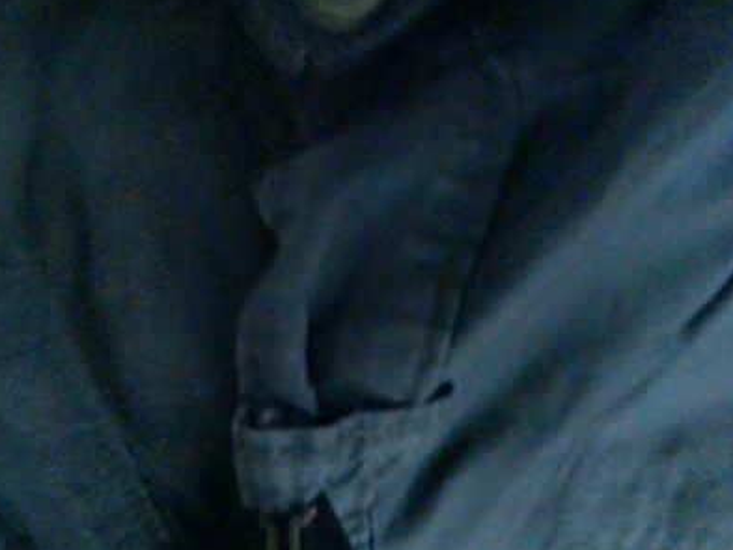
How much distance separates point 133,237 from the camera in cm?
11.7

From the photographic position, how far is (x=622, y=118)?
0.434 feet

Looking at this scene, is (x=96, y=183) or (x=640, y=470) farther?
(x=640, y=470)

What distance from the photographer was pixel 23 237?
0.11 m

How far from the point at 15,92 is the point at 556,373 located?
0.13 m

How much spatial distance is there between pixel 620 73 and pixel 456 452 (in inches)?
3.45

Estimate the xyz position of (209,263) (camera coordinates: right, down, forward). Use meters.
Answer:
(-0.032, -0.002, 0.121)

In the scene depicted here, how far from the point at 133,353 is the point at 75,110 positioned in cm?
5.0

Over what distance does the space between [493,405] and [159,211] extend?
0.09 metres

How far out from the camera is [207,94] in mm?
117

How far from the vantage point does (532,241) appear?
0.13 meters

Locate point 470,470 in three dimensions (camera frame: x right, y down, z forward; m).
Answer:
(0.023, 0.045, 0.140)

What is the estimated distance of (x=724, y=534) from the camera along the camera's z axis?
0.544 feet

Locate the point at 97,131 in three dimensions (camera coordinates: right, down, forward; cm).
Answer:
(-5.2, -2.8, 11.3)

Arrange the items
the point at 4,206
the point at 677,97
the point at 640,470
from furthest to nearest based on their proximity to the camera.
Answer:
the point at 640,470, the point at 677,97, the point at 4,206

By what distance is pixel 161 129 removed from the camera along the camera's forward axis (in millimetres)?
116

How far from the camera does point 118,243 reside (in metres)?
0.12

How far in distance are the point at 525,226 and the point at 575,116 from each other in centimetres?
2.5

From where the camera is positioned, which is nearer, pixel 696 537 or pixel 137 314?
pixel 137 314

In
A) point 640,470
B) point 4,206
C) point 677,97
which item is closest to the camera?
point 4,206

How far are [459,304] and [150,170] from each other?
0.07 m

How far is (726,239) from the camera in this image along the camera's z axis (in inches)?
5.83
